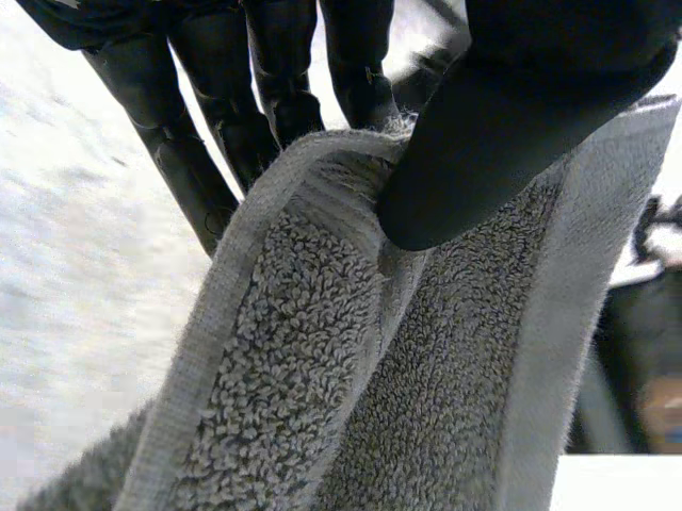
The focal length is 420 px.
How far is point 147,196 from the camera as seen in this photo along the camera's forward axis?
2.291ft

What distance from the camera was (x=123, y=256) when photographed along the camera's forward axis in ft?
2.097

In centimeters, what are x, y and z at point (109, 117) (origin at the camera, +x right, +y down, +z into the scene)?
(-38.3, -23.3, 68.2)

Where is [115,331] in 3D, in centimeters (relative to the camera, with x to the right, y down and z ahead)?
(-32.7, 10.5, 60.1)

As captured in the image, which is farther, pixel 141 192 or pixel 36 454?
pixel 141 192

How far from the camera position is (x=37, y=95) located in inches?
23.76

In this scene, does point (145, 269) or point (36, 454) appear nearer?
point (36, 454)

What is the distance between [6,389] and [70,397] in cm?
7.0

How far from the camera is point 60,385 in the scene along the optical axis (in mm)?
530

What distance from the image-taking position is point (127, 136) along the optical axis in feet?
2.290

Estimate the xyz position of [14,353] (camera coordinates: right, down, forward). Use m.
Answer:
(-0.398, 0.115, 0.503)

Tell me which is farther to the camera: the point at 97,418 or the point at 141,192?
the point at 141,192

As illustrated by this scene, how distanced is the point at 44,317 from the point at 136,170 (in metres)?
0.278

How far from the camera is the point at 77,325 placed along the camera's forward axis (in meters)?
0.565

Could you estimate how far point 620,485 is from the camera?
17.09 inches

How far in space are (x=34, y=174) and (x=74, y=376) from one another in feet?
0.927

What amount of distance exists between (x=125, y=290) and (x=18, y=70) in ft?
1.135

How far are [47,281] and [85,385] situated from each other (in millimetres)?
148

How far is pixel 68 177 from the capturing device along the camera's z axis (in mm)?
607

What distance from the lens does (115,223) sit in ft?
2.108

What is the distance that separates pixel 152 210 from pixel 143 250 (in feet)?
0.249
